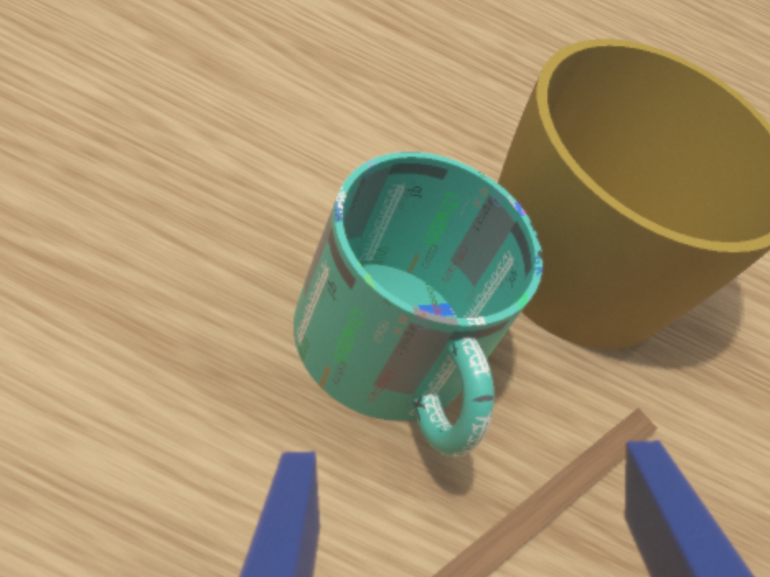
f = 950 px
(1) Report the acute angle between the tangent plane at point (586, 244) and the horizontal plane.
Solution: Around 84°.
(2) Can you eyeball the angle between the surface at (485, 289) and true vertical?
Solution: Around 1°.
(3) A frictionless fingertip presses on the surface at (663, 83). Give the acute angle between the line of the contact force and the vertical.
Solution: Around 85°.
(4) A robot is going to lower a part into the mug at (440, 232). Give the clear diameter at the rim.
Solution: Around 7cm.
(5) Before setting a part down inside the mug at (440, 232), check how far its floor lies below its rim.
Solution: Around 6cm.
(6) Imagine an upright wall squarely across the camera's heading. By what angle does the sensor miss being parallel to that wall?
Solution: Around 50°.
